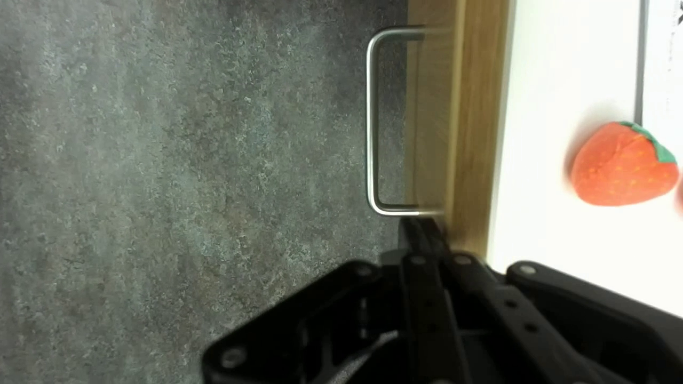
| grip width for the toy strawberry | 5.2 centimetres |
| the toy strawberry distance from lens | 23.3 centimetres |
